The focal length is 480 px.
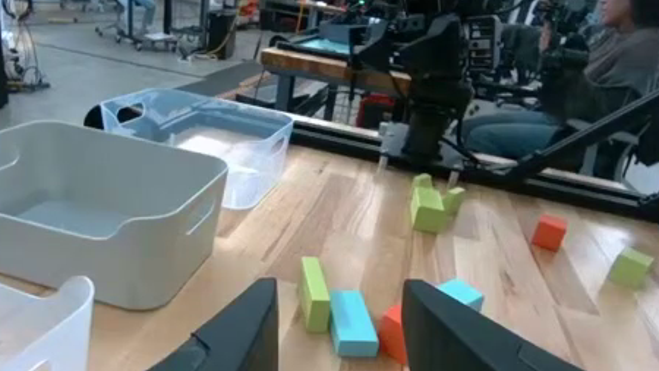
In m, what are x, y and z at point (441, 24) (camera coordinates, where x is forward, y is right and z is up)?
(0.569, 0.129, 0.185)

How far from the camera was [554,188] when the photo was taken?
28.51 inches

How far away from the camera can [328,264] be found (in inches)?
17.43

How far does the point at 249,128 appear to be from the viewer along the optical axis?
774mm

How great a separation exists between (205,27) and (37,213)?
4.830 meters

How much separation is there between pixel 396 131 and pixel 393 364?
518 millimetres

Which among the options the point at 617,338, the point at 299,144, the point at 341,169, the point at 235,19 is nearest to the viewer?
the point at 617,338

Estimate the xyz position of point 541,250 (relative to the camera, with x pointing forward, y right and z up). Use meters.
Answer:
(0.555, 0.245, -0.075)

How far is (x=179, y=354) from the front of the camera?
68 millimetres

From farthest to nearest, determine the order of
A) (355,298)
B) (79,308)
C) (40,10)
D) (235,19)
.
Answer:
(40,10)
(235,19)
(355,298)
(79,308)

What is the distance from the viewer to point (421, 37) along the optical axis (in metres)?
0.604

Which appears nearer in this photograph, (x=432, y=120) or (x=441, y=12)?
(x=441, y=12)

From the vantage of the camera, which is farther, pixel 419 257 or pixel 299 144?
pixel 299 144

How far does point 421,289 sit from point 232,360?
0.154 feet

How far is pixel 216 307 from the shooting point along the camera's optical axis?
35.5cm

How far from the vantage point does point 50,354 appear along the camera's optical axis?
0.195 metres

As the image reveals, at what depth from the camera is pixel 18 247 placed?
1.069 feet

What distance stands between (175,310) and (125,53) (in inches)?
212.98

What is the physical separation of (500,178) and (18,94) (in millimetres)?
4032

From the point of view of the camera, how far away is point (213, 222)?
0.399 m

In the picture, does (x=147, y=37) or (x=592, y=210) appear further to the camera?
(x=147, y=37)

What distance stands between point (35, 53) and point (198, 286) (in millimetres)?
4900

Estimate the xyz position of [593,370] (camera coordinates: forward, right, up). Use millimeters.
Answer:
(361, 203, -142)
